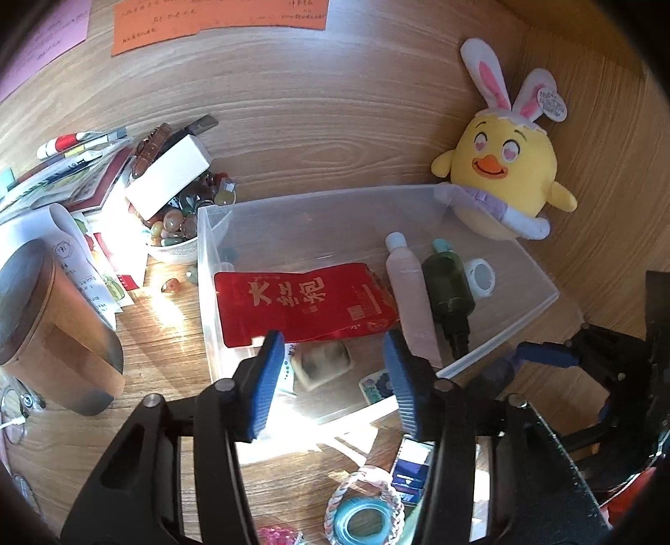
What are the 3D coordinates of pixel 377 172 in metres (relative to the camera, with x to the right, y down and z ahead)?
(0.057, -0.136, 0.330)

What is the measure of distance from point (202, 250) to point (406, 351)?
12.5cm

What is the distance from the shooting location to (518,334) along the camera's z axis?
0.218m

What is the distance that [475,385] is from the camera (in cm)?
16.9

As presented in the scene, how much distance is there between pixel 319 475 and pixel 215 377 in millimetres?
102

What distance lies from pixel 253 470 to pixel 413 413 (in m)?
0.126

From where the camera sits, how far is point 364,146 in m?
0.295

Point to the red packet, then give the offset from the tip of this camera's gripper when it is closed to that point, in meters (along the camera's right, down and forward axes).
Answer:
(302, 308), offset (-0.022, -0.010, 0.039)

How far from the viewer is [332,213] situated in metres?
0.214

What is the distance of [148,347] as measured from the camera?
0.166 m

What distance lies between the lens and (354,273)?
200 millimetres

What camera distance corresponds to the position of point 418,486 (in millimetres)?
119

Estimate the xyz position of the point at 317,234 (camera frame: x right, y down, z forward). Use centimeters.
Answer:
(-1.5, -3.3, 22.5)

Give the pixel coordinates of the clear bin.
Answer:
(540, 294)

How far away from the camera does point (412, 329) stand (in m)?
0.176

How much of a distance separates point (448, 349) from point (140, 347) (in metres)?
0.250

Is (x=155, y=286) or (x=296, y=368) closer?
(x=296, y=368)

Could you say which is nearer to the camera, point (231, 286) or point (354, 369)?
point (231, 286)

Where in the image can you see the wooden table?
(286,492)

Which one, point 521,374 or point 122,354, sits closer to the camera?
point 122,354
